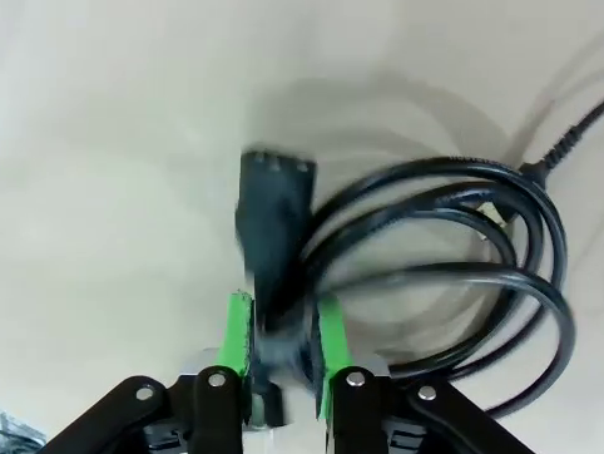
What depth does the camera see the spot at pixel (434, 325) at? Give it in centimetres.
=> 20.8 cm
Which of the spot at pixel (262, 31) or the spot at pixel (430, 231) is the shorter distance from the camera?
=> the spot at pixel (262, 31)
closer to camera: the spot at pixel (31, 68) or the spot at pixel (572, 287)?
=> the spot at pixel (31, 68)
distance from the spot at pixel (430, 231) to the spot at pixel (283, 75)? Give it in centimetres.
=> 8.6 cm
